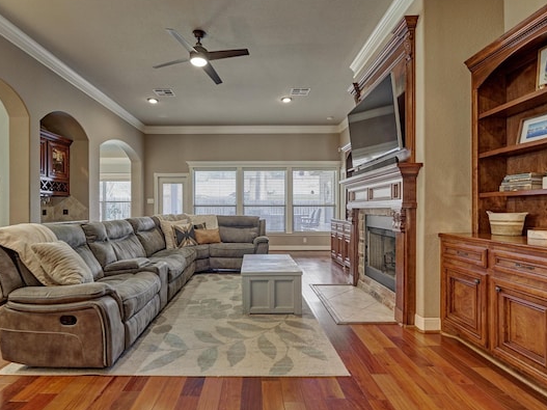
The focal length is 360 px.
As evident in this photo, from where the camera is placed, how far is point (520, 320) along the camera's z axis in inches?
95.1

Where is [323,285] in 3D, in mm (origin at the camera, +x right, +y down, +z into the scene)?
(666, 1099, 4863)

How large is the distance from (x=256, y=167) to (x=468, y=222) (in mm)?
5644

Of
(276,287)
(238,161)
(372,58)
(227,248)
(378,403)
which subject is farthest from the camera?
(238,161)

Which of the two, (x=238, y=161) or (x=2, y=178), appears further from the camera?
(x=238, y=161)

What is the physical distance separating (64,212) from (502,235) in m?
5.91

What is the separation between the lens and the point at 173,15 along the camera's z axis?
3.62m

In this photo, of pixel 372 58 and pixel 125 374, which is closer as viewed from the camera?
pixel 125 374

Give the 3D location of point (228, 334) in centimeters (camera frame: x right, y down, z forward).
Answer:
(-39, 112, 305)

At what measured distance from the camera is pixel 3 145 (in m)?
4.22

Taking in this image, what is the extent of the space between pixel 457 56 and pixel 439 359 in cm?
256

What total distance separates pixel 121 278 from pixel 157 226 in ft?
7.86

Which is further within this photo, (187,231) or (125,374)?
(187,231)

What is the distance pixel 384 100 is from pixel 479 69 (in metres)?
0.85

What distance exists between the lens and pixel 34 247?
8.23ft

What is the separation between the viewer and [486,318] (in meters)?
2.68

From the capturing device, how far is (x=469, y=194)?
3.26 m

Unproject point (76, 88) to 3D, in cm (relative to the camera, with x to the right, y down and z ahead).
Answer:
(-298, -175, 519)

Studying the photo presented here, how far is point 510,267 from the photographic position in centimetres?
249

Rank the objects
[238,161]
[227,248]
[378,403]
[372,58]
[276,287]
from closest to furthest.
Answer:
1. [378,403]
2. [276,287]
3. [372,58]
4. [227,248]
5. [238,161]

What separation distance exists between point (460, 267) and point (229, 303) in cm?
229

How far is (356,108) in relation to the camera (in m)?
4.43

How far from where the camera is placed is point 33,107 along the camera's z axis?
4186 millimetres
